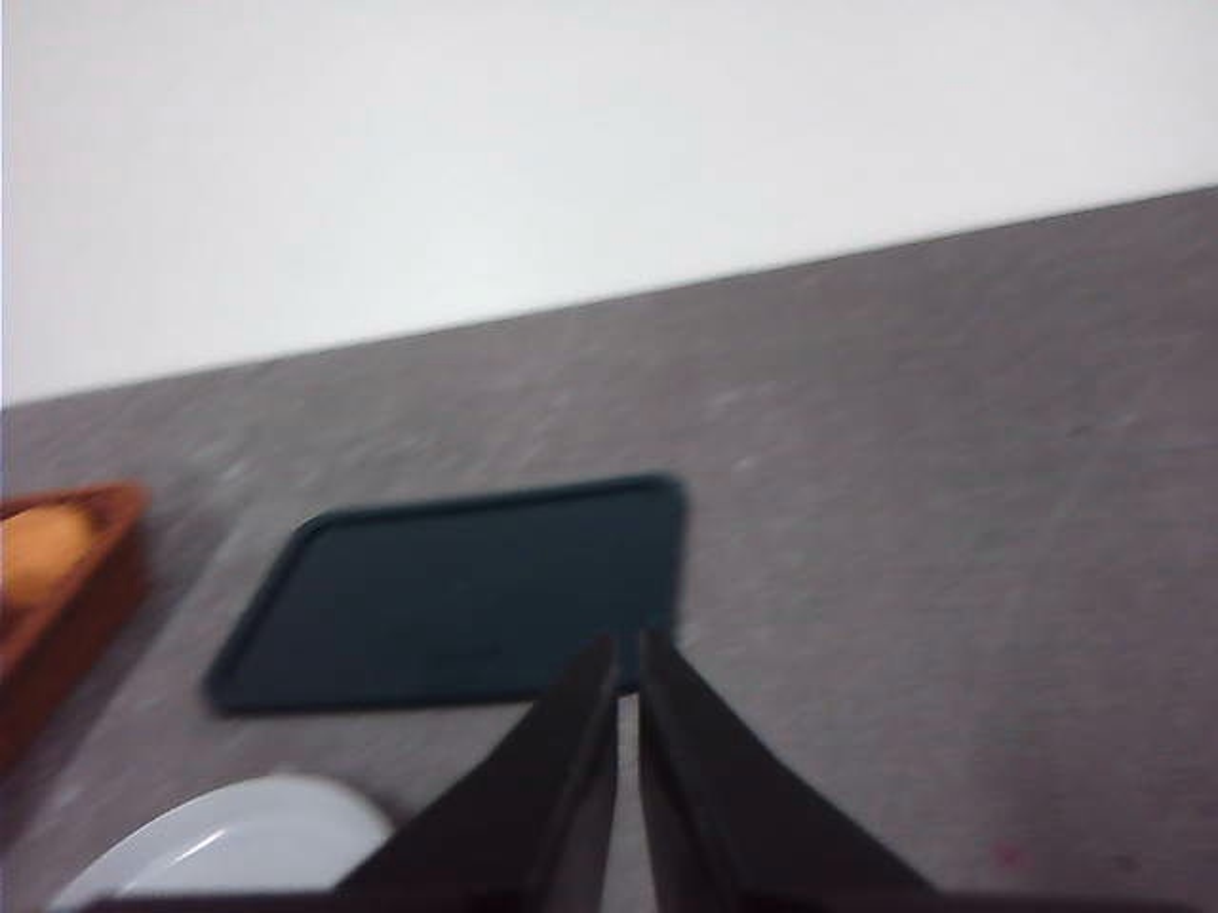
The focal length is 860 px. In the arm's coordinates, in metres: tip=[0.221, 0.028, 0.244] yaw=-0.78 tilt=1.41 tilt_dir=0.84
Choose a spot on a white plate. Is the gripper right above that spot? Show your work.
White plate: pixel (280, 832)
Going straight down, the gripper lands: below the picture
Offset right in the picture ≈ -0.221 m
Offset up in the picture ≈ 0.153 m
Picture right, in the arm's axes = (cos(yaw), sin(yaw)) = (cos(-0.78), sin(-0.78)) = (0.711, -0.703)
Picture up, in the arm's axes = (-sin(yaw), cos(yaw)) = (0.703, 0.711)
Move = offset right × picture right + offset up × picture up = -0.221 × (0.711, -0.703) + 0.153 × (0.703, 0.711) = (-0.050, 0.264) m
New position = tip + move = (0.221, 0.028) + (-0.050, 0.264) = (0.171, 0.292) m
Length of the move = √((-0.050)² + 0.264²) = 0.269 m
Lined up (within 0.02 m)? 0.269 ≥ 0.02, so no
